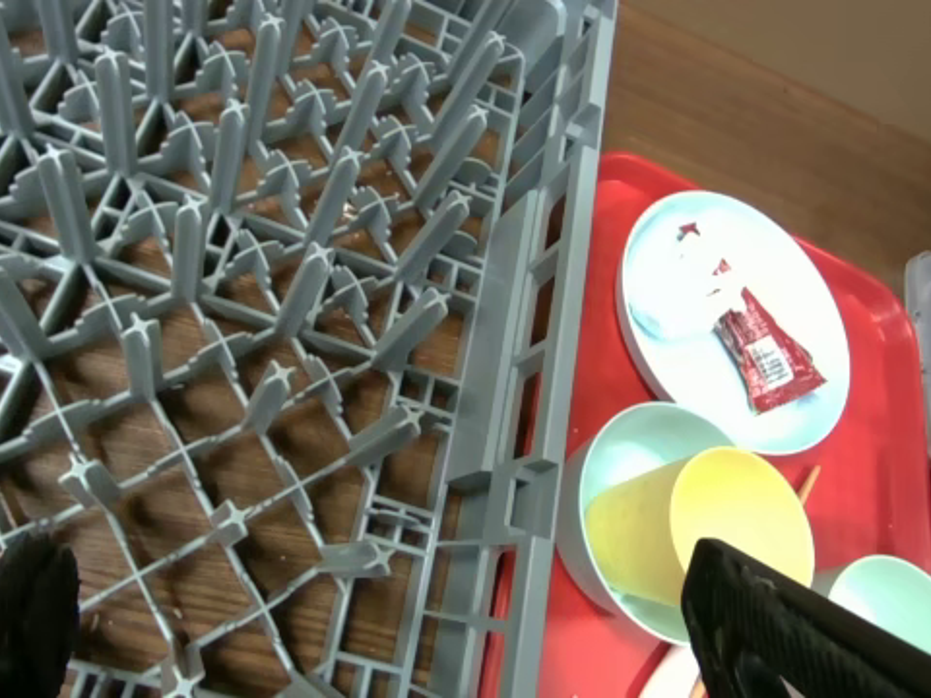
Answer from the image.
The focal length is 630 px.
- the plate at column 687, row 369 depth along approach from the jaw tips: 0.285 metres
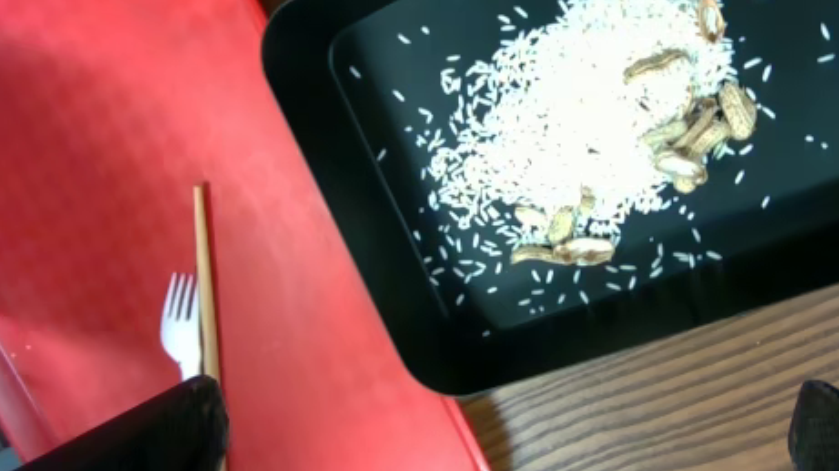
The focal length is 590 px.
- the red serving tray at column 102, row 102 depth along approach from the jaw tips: 0.236 metres
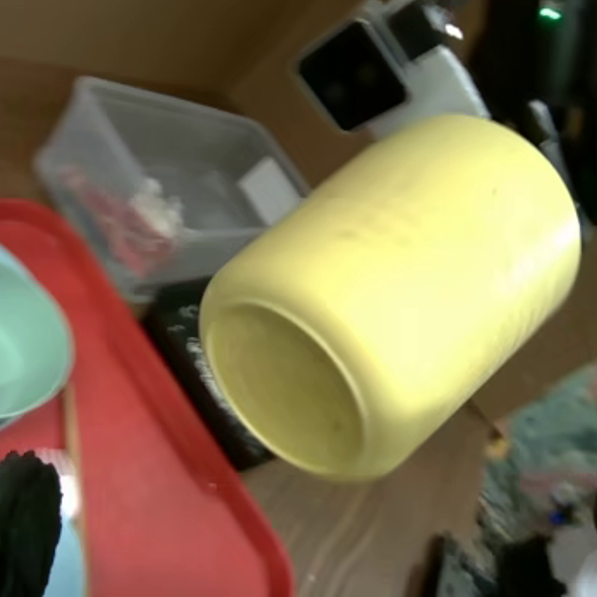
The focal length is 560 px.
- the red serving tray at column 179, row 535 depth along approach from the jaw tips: 0.215 metres
